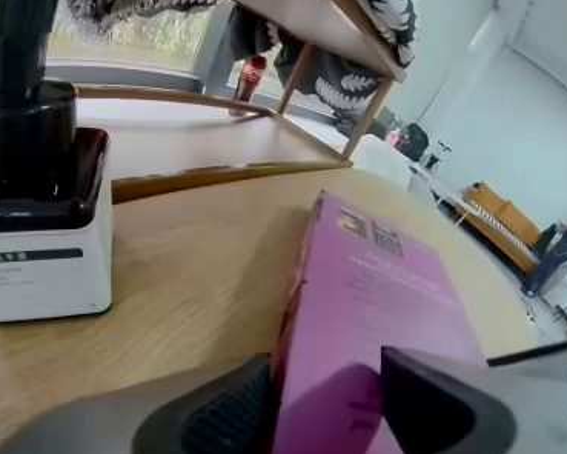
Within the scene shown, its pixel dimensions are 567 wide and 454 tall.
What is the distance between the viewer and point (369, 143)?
99.7cm

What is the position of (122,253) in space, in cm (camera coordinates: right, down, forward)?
(-9.7, 1.4, 12.8)

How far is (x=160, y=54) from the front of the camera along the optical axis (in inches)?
24.76

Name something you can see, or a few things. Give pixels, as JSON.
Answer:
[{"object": "pump bottle", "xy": [23, 194]}]

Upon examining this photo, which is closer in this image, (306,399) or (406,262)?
(306,399)

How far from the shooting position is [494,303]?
0.854ft

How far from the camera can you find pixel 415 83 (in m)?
1.57

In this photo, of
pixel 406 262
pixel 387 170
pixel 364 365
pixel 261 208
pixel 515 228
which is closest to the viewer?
pixel 364 365

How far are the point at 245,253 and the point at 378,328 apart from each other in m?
0.10

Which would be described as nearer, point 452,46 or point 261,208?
point 261,208

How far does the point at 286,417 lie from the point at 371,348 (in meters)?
0.05

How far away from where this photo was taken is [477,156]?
2.65m

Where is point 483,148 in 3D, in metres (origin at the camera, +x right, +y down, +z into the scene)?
(2.867, -1.211, 2.567)

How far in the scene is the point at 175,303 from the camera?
0.383 feet

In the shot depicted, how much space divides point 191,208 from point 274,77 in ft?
3.46

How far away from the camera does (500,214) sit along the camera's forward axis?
8.052ft

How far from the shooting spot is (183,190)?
0.21 meters

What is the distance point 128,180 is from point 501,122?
4.13 meters
